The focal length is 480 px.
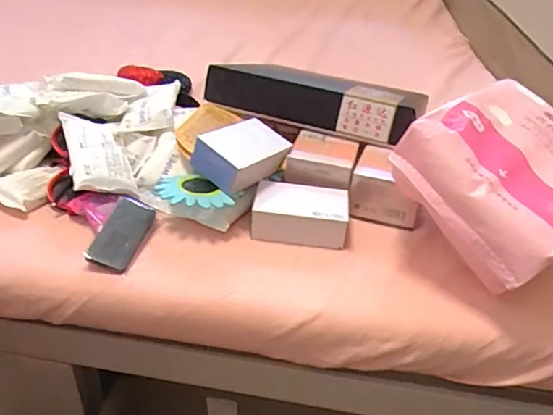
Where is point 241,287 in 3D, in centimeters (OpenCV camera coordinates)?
(-3.2, 7.4, 44.4)

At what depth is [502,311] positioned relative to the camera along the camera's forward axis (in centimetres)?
43.4

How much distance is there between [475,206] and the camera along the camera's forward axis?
393mm

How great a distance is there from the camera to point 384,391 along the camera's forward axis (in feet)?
1.556

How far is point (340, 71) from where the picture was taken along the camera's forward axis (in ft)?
2.900

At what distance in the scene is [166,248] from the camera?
1.563 ft

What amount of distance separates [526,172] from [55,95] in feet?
1.583

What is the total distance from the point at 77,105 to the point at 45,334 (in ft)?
0.823

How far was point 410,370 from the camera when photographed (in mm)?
435

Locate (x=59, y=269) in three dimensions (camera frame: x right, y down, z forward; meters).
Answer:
(-0.201, 0.057, 0.447)

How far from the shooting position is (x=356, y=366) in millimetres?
434

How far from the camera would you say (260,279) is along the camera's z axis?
17.82 inches

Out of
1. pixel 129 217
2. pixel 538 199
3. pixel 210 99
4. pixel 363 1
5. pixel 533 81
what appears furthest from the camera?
pixel 363 1

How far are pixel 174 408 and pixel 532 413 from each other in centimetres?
41.8

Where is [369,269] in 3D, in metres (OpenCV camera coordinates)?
(0.090, 0.060, 0.467)

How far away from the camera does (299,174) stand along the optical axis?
53.9 cm

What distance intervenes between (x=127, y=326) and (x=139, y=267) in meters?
0.055

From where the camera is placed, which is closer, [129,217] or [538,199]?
[538,199]

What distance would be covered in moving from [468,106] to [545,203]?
4.18 inches

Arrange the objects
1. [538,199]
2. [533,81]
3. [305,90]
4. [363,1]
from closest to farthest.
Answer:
[538,199], [305,90], [533,81], [363,1]

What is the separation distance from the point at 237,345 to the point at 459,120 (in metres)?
0.282

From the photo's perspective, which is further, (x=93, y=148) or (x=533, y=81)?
(x=533, y=81)

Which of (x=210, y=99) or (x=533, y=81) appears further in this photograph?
(x=533, y=81)
